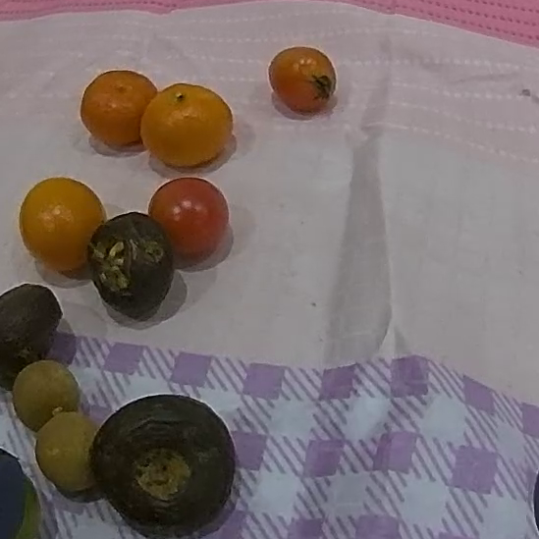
(1) If the photo were rotated 180 degrees, which side would the dark brown fruit located at (163, 456) end up on, left or right?
Solution: right
(2) Is the horizontal gap from the dark brown fruit located at (163, 456) to the left edge bigger than half the image width?
Solution: no
